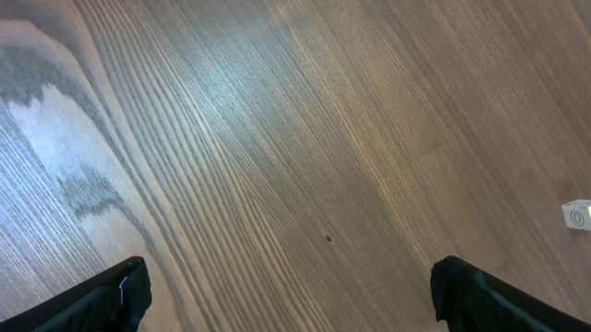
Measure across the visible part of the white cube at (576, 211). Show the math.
True span ≈ 3.5 cm
Edges: (576, 200), (576, 228)
Apparent span = 228 - 200 = 28 px
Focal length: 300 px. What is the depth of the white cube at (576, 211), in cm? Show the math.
Distance = focal length · true span / apparent span = 300 · 3.5 / 28 = 37.5 cm
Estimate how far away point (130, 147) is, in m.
0.297
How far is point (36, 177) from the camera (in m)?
0.282
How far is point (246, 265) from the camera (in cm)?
30.6
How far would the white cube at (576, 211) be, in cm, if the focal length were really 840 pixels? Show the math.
Distance = focal length · true span / apparent span = 840 · 3.5 / 28 = 105.0 cm
